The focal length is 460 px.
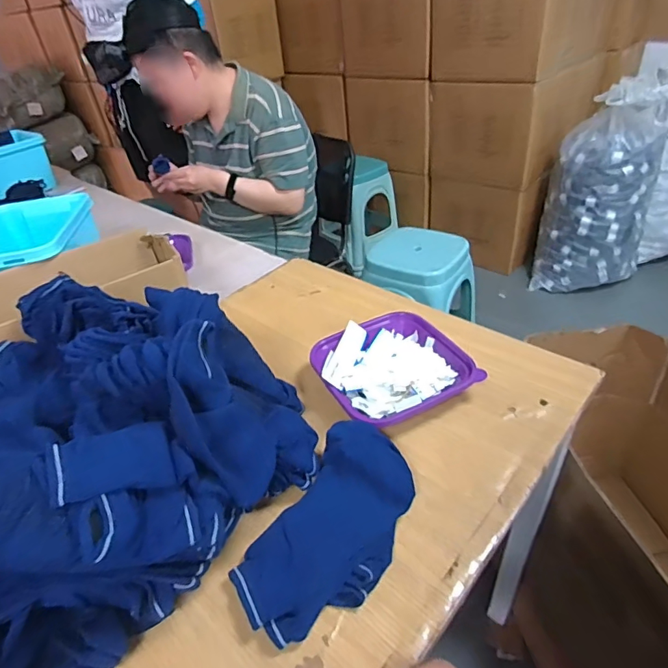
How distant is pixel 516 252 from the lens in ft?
6.960

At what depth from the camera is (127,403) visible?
44.6cm

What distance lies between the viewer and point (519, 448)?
541 mm

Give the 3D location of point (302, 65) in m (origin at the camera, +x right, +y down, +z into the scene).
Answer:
(-0.157, -1.339, 2.306)

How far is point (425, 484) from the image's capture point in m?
0.517

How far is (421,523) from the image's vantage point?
0.481 m

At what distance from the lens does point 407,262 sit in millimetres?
1484

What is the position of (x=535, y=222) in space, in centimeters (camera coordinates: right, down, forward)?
(89.2, -49.3, 204.8)

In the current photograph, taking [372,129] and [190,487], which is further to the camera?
[372,129]

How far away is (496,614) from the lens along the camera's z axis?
39.78 inches

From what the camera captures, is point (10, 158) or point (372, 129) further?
point (372, 129)

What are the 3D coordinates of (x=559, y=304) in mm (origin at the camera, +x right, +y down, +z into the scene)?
(1040, -136, 2132)

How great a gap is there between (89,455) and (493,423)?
0.441m

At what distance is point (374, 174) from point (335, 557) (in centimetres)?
198.6

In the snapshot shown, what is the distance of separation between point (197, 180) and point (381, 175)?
1132 millimetres

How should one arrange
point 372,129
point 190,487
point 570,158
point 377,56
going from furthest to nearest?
point 372,129 → point 377,56 → point 570,158 → point 190,487

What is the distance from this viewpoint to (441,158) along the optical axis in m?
2.101

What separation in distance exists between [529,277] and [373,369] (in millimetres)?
1727

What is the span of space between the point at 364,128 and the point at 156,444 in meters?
2.202

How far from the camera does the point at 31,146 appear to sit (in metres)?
1.438

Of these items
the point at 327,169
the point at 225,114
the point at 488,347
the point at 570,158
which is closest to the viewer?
the point at 488,347

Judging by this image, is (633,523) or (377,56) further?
(377,56)

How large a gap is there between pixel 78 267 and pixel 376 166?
65.38 inches
